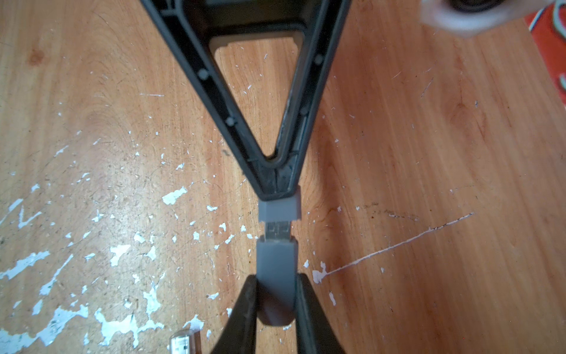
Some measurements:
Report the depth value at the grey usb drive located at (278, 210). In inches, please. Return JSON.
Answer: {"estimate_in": 3.6}
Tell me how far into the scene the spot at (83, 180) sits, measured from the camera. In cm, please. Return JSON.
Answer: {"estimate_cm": 16.7}
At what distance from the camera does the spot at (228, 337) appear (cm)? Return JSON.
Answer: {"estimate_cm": 6.2}
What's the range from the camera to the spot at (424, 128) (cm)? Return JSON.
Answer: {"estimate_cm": 22.6}
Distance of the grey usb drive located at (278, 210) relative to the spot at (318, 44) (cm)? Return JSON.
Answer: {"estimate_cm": 6.3}
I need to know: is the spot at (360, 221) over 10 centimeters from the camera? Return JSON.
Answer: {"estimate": true}
